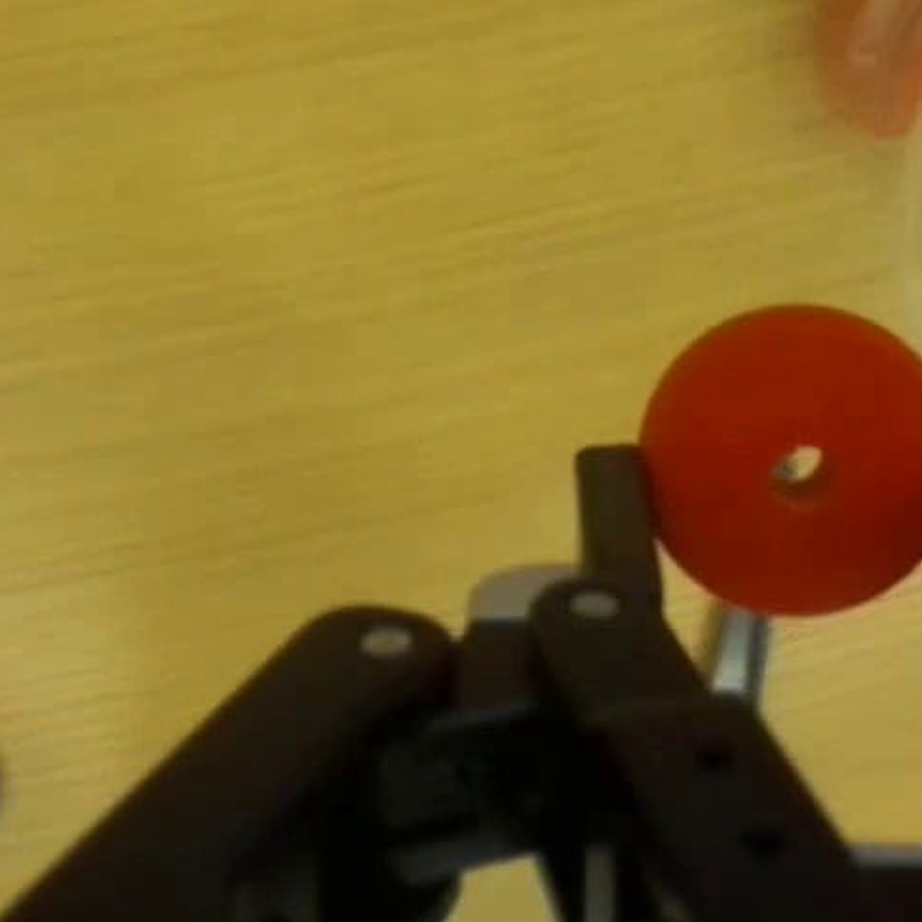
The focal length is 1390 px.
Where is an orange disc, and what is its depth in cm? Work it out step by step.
Location: (732, 417)
Endpoints: (771, 306), (835, 613)
Size in pixels = √((835 − 771)² + (613 − 306)²) = 314 px
Actual size ≈ 3.7 cm
Distance = focal length × actual size ÷ size in pixels = 1390 × 3.7 ÷ 314 = 16.4 cm
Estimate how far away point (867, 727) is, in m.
0.366
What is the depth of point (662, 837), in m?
0.088
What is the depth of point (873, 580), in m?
0.165
